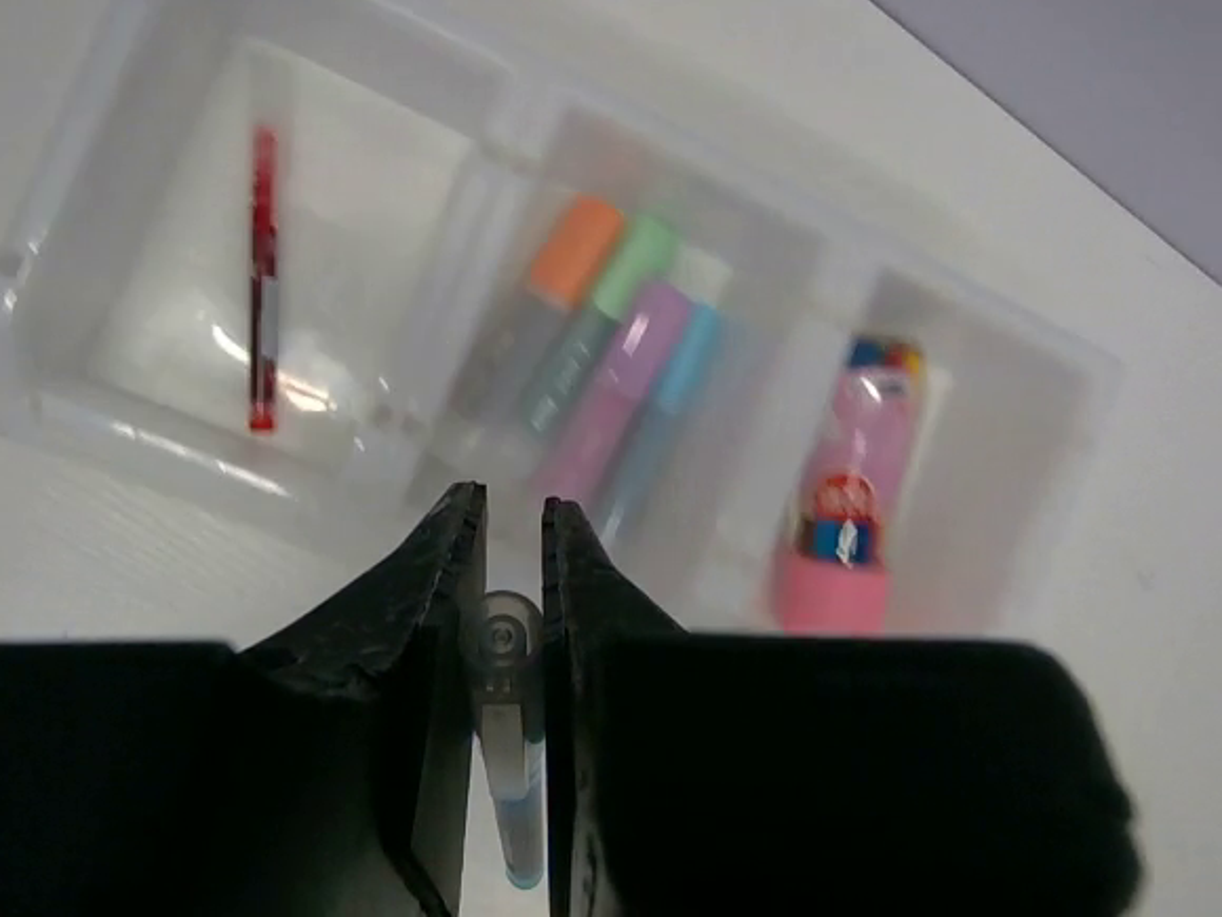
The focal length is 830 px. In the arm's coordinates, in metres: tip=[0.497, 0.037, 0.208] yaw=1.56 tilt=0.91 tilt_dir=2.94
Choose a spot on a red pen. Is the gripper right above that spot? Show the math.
Red pen: pixel (264, 310)
Going straight down, the gripper lands at: (423, 460)
Error right in the picture ≈ -0.061 m
Error up in the picture ≈ 0.057 m
Picture right, in the arm's axes = (cos(yaw), sin(yaw)) = (cos(1.56), sin(1.56)) = (0.011, 1.000)
Picture up, in the arm's axes = (-sin(yaw), cos(yaw)) = (-1.000, 0.011)
Move = error right × picture right + error up × picture up = -0.061 × (0.011, 1.000) + 0.057 × (-1.000, 0.011) = (-0.058, -0.060) m
Target = tip + move = (0.497, 0.037) + (-0.058, -0.060) = (0.439, -0.023) m
Length of the move = √((-0.058)² + (-0.060)²) = 0.083 m
Lined up (within 0.02 m)? 0.083 ≥ 0.02, so no
